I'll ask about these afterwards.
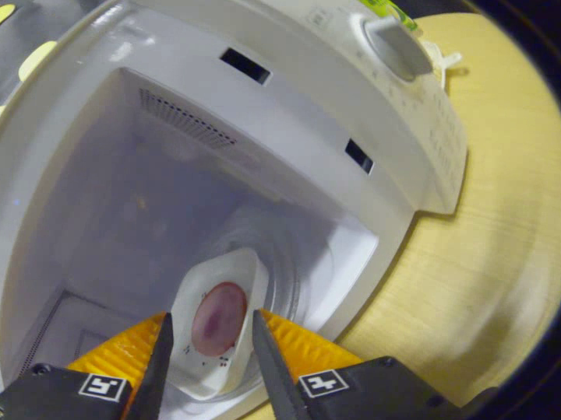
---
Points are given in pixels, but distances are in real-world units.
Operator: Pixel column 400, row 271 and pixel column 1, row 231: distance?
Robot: 24.1 cm
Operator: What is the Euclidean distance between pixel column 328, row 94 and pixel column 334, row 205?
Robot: 6.8 cm
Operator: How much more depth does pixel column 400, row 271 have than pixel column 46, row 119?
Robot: 11.7 cm
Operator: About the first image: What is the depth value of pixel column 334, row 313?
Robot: 14.7 cm
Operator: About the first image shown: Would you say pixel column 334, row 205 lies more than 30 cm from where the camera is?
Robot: Nope
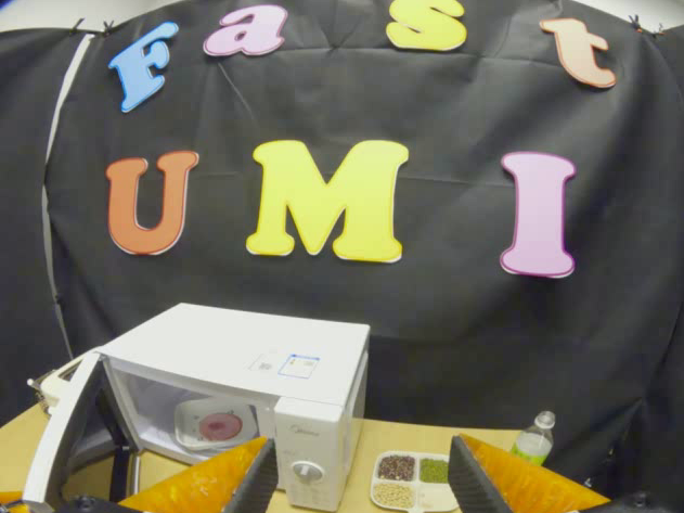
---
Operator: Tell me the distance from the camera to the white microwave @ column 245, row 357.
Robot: 49.0 cm
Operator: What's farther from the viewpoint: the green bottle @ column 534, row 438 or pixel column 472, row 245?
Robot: Pixel column 472, row 245
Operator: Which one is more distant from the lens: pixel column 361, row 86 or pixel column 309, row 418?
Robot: Pixel column 361, row 86
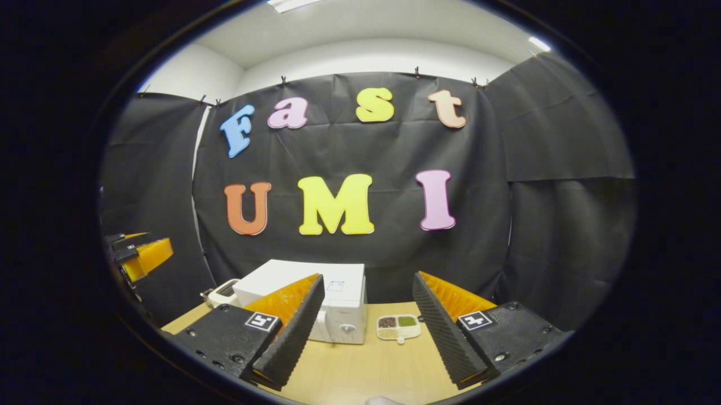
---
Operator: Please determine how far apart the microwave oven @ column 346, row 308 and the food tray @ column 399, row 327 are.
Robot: 28.8 cm
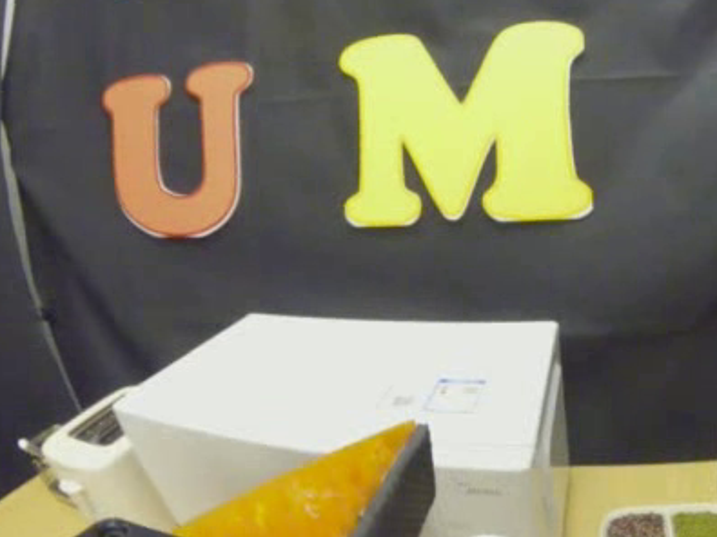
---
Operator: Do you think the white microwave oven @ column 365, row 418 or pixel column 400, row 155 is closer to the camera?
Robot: The white microwave oven @ column 365, row 418
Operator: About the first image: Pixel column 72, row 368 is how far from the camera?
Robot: 4.9 cm
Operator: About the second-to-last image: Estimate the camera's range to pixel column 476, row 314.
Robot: 6.1 cm
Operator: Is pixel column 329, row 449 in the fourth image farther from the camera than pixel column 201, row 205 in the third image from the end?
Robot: Nope
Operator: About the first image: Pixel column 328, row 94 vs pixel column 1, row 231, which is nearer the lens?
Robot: Pixel column 1, row 231
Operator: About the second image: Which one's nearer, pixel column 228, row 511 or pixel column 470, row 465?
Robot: Pixel column 228, row 511
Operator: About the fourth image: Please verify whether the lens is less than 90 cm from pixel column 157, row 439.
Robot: Yep
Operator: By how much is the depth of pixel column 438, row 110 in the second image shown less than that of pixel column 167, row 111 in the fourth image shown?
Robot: 23.3 cm
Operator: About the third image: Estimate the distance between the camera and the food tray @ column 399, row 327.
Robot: 51.0 cm
